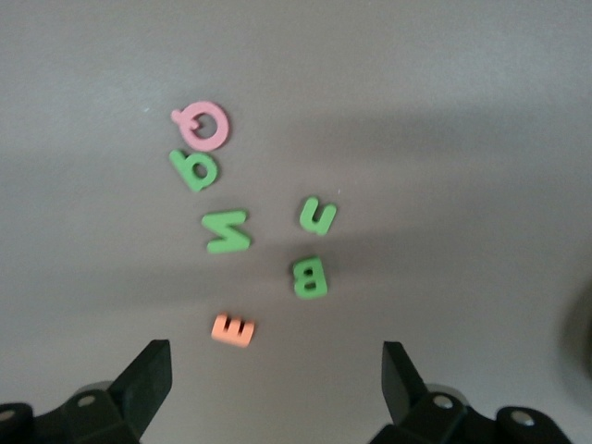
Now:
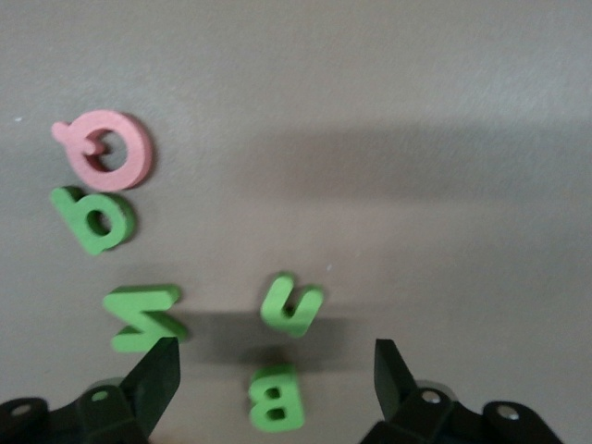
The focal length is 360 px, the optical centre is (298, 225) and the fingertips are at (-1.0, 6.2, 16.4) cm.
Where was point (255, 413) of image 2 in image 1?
[297, 286]
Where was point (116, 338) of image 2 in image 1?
[210, 244]
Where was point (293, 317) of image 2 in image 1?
[319, 222]
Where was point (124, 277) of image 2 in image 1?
[214, 205]
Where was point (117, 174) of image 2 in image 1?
[210, 140]
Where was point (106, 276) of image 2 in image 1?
[204, 204]
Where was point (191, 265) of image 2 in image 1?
[255, 195]
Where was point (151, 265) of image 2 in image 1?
[230, 196]
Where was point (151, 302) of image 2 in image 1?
[231, 219]
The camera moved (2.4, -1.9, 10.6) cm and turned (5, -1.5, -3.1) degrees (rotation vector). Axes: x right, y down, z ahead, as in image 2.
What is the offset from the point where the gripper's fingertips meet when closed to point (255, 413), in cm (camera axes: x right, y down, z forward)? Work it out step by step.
Same point in image 1: (297, 286)
Lens distortion: small
Corrected for the turn = (297, 286) rotated by (-5, 1.5, 3.1) degrees = (302, 319)
Disparity in y = 319 - 413 = -94 px
Pixels from centre = 319 - 225 = 94 px
Depth = (focal length * move down - pixels from centre * move ahead) / disparity = (360 * (-1.9) - 94 * 10.6) / (-94) = (-684 - 996.4) / (-94) = -1680.4 / (-94) = 17.9 cm
Right of the camera = (x - centre x) * depth / focal length = (255 - 298) * 17.9 / 360 = -2.1 cm
Down from the camera = (y - centre y) * depth / focal length = (413 - 225) * 17.9 / 360 = 9.3 cm
From the fingertips = (right, down, depth) - fingertips = (-2.1, 9.3, 17.9) - (-1.0, 6.2, 16.4) = (-1.1, 3.1, 1.5) cm
Is that point where the fingertips would close? no
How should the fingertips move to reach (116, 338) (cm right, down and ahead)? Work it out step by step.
Same point in image 1: (210, 244)
Lens distortion: small
Corrected for the turn = (210, 244) rotated by (-5, 1.5, 3.1) degrees = (218, 271)
Disparity in x = 218 - 116 = 102 px
Pixels from centre = 218 - 298 = -80 px
Depth = (focal length * move right - pixels from centre * move ahead) / disparity = (360 * 2.4 - (-80) * 10.6) / 102 = (864 - (-848)) / 102 = 1712 / 102 = 16.8 cm
Right of the camera = (x - centre x) * depth / focal length = (116 - 298) * 16.8 / 360 = -8.5 cm
Down from the camera = (y - centre y) * depth / focal length = (338 - 225) * 16.8 / 360 = 5.3 cm
From the fingertips = (right, down, depth) - fingertips = (-8.5, 5.3, 16.8) - (-1.0, 6.2, 16.4) = (-7.5, -0.9, 0.4) cm
Is that point where the fingertips would close? no
